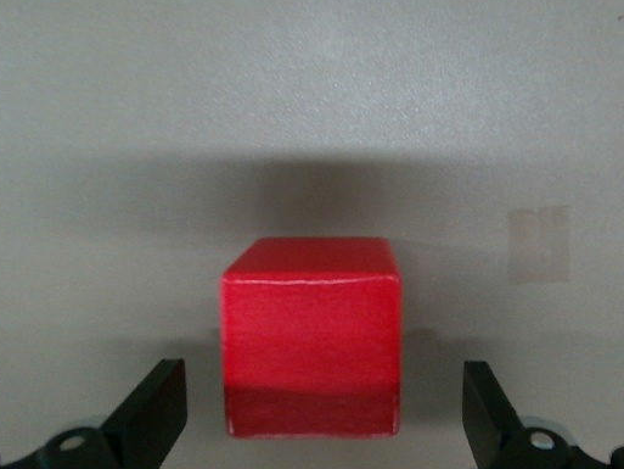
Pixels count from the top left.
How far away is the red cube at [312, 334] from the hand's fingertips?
38 mm.
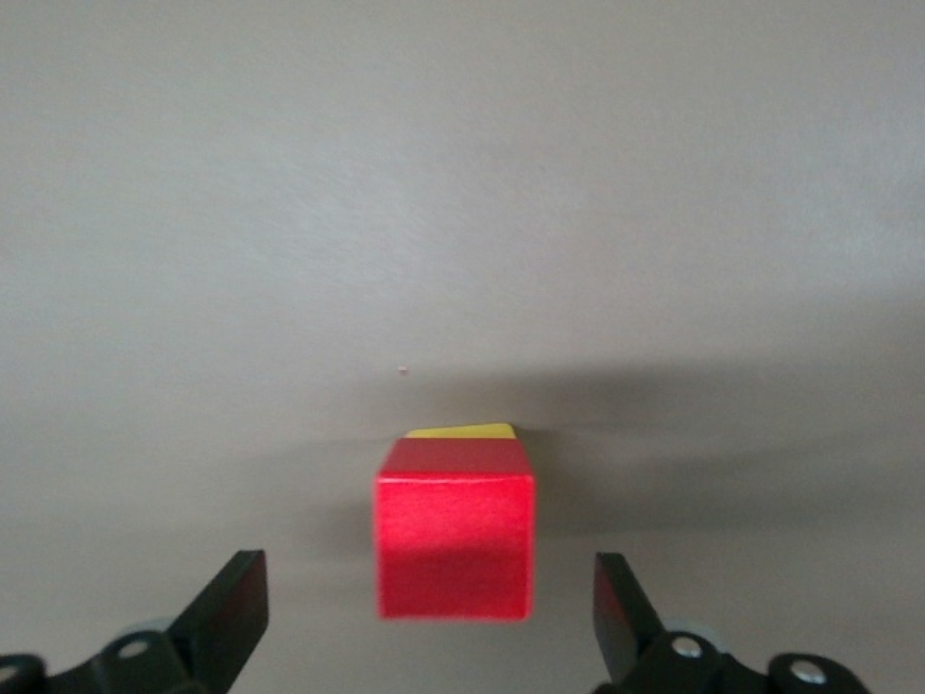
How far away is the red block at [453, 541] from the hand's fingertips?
18 mm.
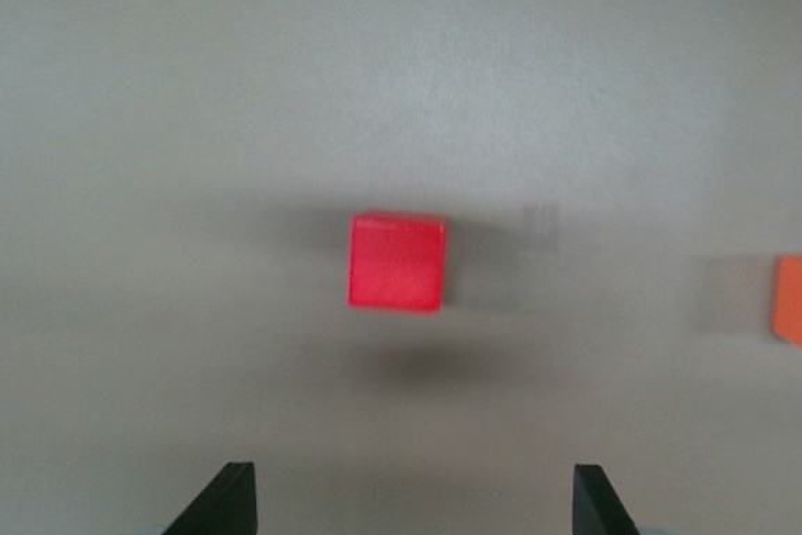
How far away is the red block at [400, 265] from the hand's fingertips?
143 mm.
